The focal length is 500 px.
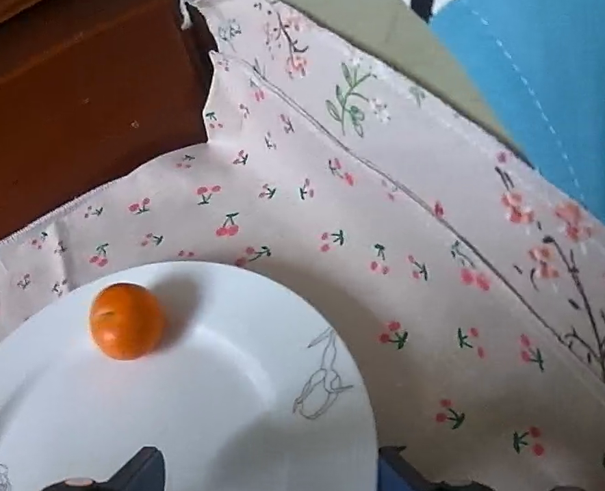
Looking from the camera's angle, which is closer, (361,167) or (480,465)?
(480,465)

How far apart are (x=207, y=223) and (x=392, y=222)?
4.69 inches

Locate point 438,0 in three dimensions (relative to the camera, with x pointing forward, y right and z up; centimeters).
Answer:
(11.2, 3.3, 6.1)

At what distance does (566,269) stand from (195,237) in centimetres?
19.9

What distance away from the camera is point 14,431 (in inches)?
7.59

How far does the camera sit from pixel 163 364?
0.202 m

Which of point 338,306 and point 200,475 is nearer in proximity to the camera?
point 200,475

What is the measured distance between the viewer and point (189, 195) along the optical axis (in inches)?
11.79

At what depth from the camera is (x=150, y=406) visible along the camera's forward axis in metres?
0.189

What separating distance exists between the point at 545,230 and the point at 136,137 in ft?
0.897

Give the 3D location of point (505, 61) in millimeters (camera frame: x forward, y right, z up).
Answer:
(103, 45, 42)

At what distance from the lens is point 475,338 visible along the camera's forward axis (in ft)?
0.551

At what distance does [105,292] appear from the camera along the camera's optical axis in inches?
8.12

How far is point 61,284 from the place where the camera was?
0.266 metres

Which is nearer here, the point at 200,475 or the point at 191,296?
the point at 200,475

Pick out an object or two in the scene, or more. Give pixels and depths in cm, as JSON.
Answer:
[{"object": "plate", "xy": [257, 372], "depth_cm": 18.8}]

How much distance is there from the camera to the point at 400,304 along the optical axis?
7.94 inches

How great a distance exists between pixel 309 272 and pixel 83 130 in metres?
0.180
